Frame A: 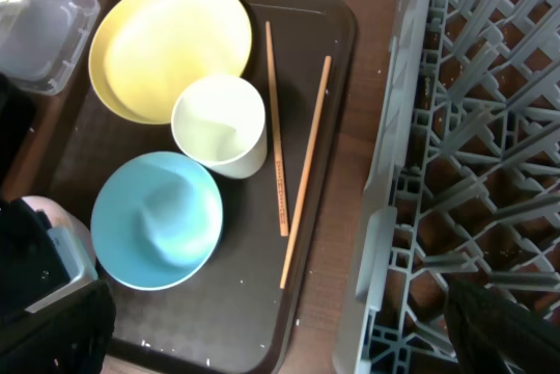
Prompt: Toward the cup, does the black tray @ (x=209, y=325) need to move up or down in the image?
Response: up

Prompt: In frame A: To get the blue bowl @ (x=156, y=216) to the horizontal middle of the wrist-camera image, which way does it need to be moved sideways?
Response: right

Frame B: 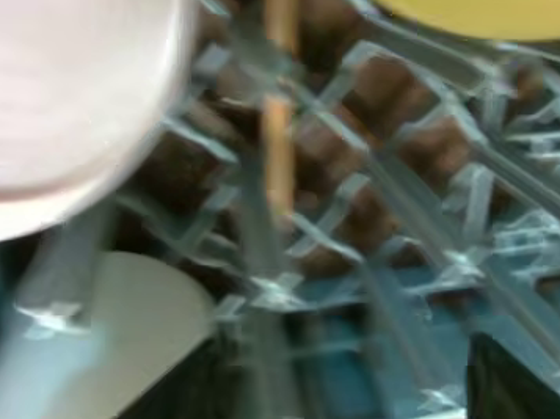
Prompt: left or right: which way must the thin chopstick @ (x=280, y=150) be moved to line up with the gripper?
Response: right

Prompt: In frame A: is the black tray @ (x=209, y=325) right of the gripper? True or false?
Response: false

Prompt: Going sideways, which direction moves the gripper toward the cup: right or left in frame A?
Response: left

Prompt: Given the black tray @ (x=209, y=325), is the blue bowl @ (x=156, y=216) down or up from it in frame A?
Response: up

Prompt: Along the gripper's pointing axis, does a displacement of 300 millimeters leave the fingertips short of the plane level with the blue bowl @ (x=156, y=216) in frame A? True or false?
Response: false

